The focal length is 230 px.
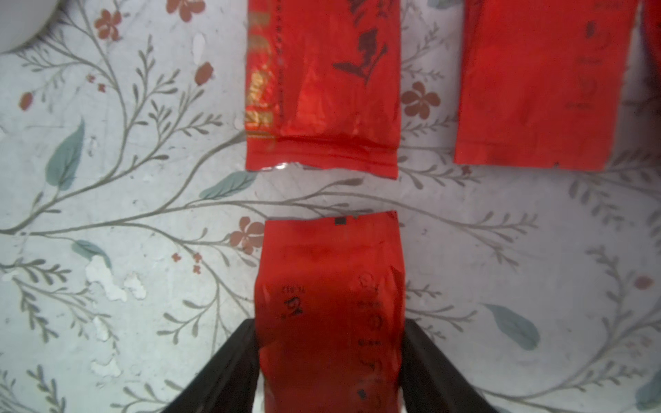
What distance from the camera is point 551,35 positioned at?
0.078 metres

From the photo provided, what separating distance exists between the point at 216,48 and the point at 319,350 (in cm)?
11.9

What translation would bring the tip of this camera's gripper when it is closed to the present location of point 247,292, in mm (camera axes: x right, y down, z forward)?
(-36, -14, 6)

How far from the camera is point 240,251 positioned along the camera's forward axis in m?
0.101

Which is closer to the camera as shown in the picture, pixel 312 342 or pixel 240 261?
pixel 312 342

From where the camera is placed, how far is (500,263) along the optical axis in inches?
3.72

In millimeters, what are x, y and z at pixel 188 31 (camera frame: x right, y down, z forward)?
(-59, -68, 98)

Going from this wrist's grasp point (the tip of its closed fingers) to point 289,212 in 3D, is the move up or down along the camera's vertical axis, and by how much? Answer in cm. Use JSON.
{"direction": "up", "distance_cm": 4.7}

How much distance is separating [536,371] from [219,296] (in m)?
0.137

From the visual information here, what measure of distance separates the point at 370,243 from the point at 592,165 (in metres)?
0.086

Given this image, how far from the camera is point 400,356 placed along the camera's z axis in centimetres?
8.2

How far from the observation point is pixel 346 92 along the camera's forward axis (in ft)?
0.247

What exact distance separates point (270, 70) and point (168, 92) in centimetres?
5.8

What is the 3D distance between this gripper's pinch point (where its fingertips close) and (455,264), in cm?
5.9

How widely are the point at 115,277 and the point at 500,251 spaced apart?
16.8cm

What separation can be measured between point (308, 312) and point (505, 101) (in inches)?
3.90

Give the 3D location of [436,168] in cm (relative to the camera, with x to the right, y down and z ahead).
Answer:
(4.4, -1.3, 9.4)

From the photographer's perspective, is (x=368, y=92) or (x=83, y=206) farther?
(x=83, y=206)

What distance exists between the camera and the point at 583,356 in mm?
94

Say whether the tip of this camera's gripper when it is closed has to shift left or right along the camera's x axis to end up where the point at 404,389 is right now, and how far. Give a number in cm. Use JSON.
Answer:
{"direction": "right", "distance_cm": 2.7}

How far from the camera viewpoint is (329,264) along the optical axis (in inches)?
3.20

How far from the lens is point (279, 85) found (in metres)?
0.074

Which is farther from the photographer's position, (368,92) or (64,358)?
(64,358)

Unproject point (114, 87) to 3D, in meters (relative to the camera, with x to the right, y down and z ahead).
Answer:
(-0.093, -0.047, 0.101)

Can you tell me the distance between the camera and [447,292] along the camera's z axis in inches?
3.79
